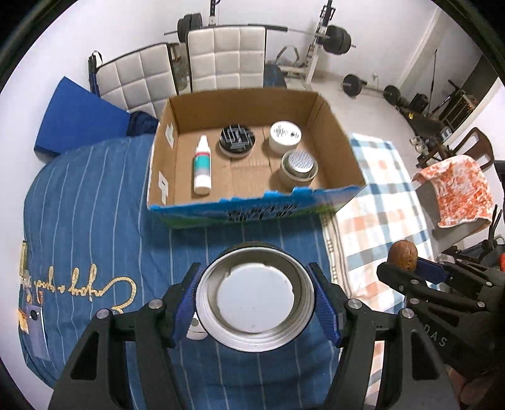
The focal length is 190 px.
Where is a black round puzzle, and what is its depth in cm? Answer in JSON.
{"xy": [236, 140], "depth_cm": 37.4}
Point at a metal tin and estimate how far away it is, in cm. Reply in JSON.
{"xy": [299, 168], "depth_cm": 32.7}
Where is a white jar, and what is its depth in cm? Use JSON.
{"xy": [285, 136], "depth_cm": 37.4}
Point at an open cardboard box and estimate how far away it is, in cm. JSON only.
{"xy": [335, 123], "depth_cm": 32.8}
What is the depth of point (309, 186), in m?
0.382
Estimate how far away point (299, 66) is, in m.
1.626
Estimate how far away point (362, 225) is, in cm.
36.1
